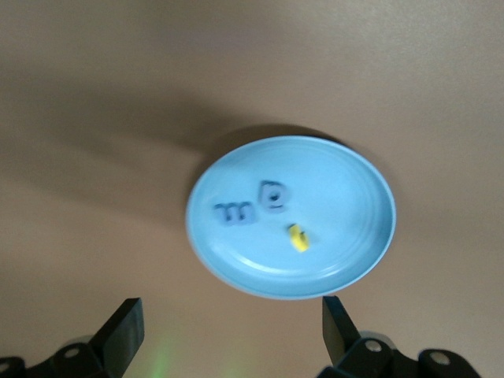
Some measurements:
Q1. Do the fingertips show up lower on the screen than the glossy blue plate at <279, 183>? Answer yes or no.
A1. Yes

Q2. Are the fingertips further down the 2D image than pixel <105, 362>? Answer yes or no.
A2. No

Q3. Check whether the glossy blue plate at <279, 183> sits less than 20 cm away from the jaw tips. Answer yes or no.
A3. Yes

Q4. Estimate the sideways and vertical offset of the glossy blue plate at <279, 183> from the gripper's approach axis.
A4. Right: 3.6 cm and up: 5.2 cm

